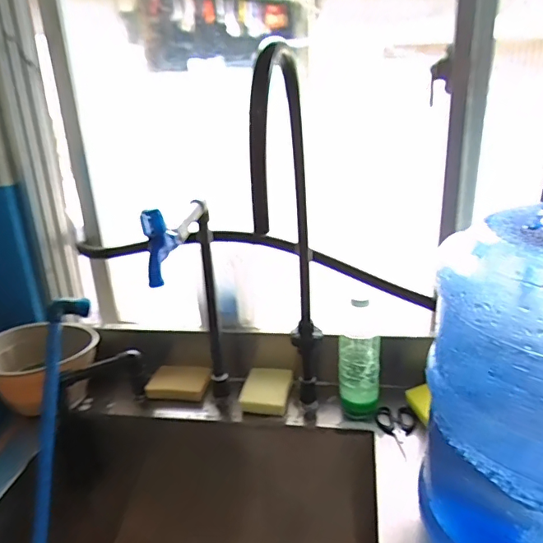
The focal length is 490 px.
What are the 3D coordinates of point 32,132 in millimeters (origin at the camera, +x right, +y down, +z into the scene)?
(-433, -253, 887)

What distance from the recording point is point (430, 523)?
0.547 meters

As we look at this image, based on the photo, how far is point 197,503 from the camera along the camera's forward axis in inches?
36.46

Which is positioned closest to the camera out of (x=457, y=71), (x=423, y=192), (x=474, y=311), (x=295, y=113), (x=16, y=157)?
(x=474, y=311)

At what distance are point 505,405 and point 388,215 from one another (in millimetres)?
770

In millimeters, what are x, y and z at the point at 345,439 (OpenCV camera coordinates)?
(118, 267, 778)

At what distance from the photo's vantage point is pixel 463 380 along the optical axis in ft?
1.465

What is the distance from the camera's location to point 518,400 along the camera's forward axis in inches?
15.91

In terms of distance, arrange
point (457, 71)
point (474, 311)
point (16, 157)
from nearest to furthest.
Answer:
point (474, 311) → point (457, 71) → point (16, 157)

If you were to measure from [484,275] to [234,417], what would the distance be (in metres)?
0.537

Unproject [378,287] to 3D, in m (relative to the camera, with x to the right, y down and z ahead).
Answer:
(0.179, 0.027, 0.823)

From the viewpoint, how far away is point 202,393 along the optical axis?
829mm

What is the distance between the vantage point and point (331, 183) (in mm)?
1232

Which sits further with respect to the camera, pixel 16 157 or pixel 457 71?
pixel 16 157

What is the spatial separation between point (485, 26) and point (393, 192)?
0.438 meters

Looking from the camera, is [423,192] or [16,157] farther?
[423,192]

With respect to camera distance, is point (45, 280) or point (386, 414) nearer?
point (386, 414)

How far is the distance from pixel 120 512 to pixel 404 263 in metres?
0.823

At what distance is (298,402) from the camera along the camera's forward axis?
0.837 metres

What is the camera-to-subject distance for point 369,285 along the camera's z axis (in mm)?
826

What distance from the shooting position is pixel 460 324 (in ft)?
1.415

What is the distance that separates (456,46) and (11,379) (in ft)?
2.861

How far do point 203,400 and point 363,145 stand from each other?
0.657m
